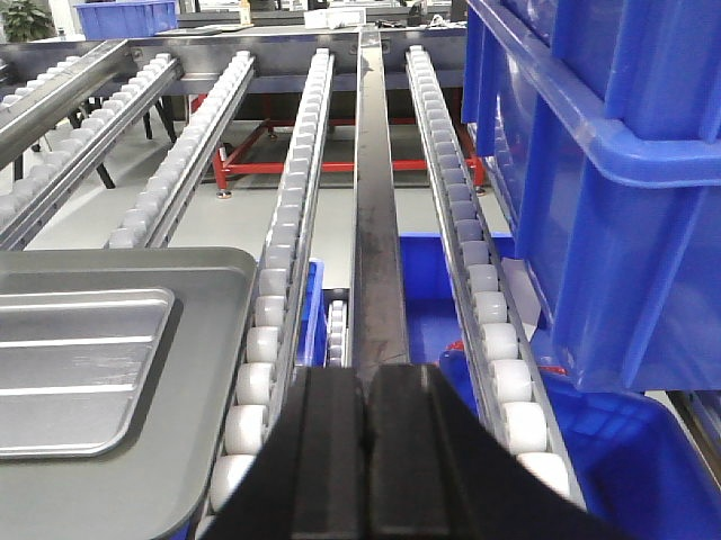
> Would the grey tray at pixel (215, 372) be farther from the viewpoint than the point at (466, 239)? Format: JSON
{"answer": false}
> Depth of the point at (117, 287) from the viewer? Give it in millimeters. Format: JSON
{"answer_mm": 440}
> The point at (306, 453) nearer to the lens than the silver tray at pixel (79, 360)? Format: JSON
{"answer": true}
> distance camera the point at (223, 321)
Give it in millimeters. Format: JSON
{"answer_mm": 400}
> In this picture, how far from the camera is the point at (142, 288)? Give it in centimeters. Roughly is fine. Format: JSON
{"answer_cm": 44}
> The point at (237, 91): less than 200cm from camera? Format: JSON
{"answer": true}
